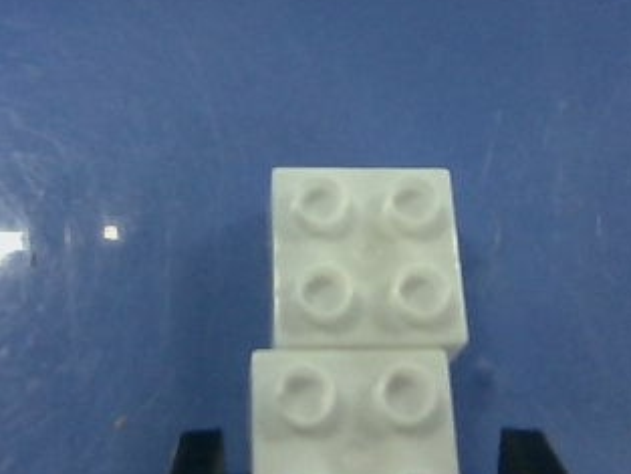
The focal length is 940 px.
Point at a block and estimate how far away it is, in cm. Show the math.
Position in the image: (353, 424)
Endpoints: (253, 460), (457, 453)
Apparent span = sqrt((457 - 253)^2 + (460 - 453)^2) = 204 px
Real span ≈ 3.2 cm
Distance = focal length * real span / apparent span = 940 * 3.2 / 204 = 14.7 cm
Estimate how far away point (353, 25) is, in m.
0.204
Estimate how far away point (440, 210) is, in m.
0.162
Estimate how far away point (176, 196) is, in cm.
18.3
